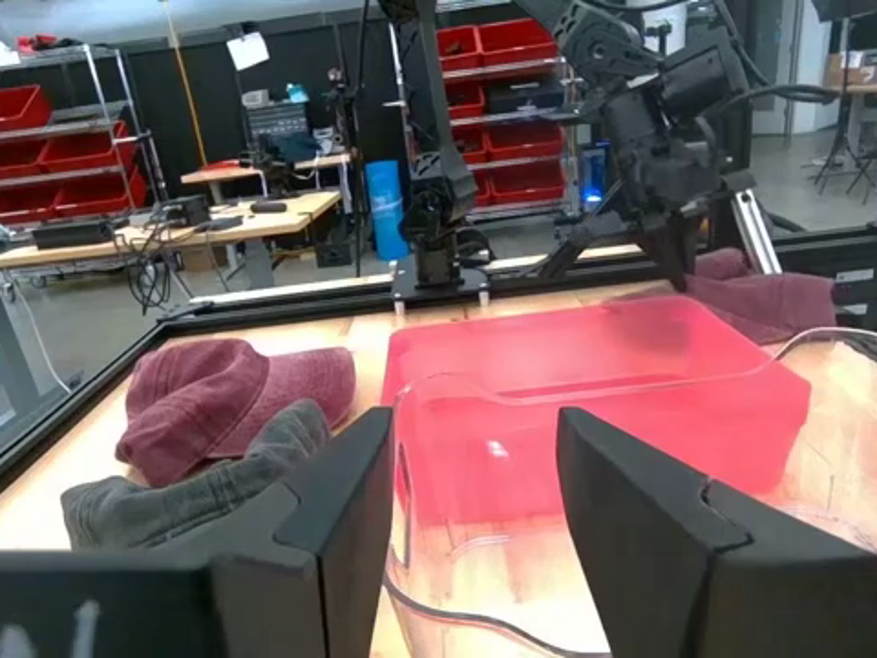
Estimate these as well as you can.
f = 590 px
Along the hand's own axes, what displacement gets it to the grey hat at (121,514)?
left 188 mm; down 161 mm; forward 190 mm
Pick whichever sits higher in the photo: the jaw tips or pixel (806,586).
the jaw tips
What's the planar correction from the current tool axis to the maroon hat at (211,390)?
left 177 mm; down 141 mm
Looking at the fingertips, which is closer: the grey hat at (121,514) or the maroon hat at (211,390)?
the grey hat
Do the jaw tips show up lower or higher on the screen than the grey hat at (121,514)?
higher
